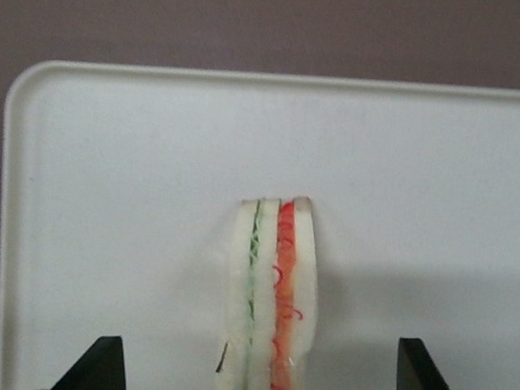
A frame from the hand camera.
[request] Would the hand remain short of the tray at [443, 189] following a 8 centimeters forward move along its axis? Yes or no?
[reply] Yes
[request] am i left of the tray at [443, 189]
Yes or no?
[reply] Yes
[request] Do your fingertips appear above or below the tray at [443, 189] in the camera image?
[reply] Below
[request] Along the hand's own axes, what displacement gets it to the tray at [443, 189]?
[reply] Right: 11.1 centimeters; up: 3.1 centimeters; forward: 15.8 centimeters
